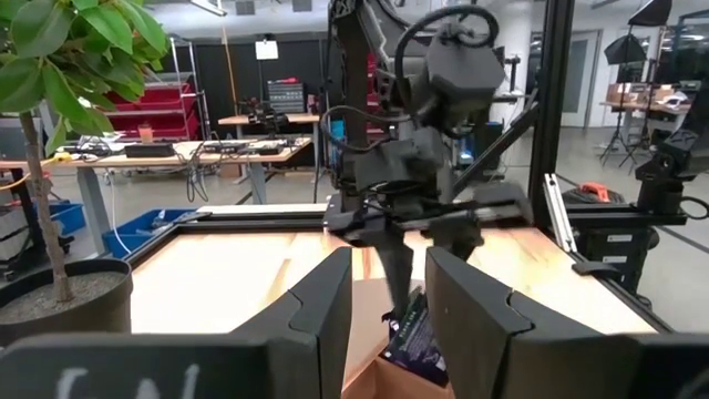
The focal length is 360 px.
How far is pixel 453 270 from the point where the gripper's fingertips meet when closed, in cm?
2.8

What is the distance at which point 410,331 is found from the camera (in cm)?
31.1

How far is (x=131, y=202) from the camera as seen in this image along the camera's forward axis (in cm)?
336.5

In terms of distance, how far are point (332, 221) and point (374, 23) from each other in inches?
10.01

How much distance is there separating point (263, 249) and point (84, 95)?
401 mm

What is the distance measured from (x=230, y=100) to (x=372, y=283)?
4.591 metres

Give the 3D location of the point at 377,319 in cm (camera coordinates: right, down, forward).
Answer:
(2.4, 14.5, 44.3)

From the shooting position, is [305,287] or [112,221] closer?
[305,287]

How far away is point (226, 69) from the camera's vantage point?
4.499 m

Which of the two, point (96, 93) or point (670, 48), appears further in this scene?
point (670, 48)

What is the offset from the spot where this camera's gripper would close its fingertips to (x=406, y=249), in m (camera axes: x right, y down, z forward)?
(0.035, 0.025, 0.227)

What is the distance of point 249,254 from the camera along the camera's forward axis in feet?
2.079

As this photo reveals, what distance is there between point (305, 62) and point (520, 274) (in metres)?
4.483

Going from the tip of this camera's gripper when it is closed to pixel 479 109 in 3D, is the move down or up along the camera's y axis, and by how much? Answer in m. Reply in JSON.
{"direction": "up", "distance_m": 0.098}

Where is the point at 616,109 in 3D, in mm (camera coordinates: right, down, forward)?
(3278, -1184, 4488)

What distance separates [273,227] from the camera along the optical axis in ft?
2.411

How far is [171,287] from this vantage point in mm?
534

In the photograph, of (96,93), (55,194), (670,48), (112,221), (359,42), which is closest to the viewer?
(96,93)

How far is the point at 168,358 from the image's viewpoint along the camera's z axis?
0.035 meters

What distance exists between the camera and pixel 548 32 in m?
0.603

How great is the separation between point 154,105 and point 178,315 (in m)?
4.302

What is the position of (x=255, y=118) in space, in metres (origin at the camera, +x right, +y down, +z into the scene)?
(-0.900, -0.747, 3.155)

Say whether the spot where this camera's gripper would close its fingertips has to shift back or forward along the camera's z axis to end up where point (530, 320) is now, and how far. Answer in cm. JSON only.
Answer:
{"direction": "back", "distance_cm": 4.8}

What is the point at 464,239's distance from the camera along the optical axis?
301mm

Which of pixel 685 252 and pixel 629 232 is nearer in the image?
pixel 629 232

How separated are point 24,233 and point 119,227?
56.1 centimetres

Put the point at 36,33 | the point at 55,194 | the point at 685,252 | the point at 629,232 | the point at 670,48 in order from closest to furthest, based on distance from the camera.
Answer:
the point at 36,33
the point at 629,232
the point at 685,252
the point at 55,194
the point at 670,48
